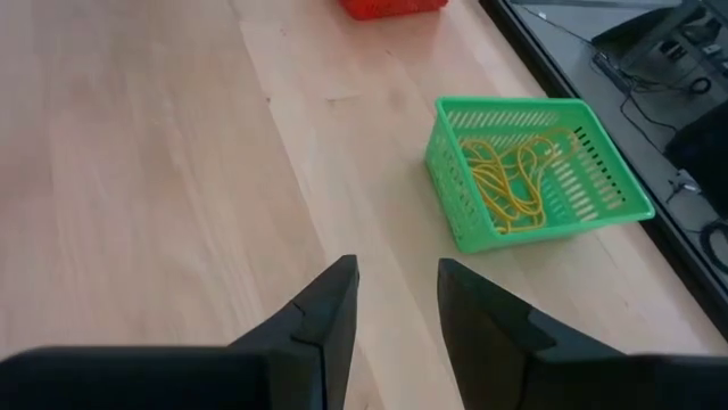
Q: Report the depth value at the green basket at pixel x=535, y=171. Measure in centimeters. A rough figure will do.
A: 33 centimeters.
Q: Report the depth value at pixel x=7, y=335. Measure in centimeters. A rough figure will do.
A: 18 centimeters.
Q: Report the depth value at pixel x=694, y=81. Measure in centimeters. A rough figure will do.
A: 242 centimeters.
